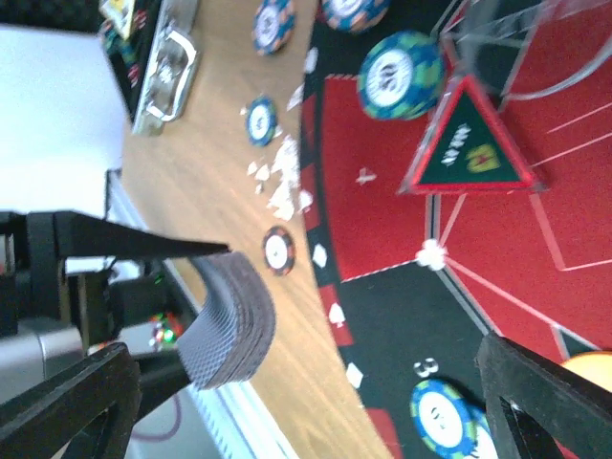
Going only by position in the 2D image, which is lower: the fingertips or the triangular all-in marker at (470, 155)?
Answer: The fingertips are lower in the 2D image.
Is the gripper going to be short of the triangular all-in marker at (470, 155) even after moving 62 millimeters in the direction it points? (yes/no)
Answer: Yes
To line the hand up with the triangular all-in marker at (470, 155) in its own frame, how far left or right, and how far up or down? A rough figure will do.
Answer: Move the gripper 3 inches right and 1 inch up.
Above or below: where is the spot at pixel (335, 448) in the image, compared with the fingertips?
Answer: In the image, the spot at pixel (335, 448) is below the fingertips.
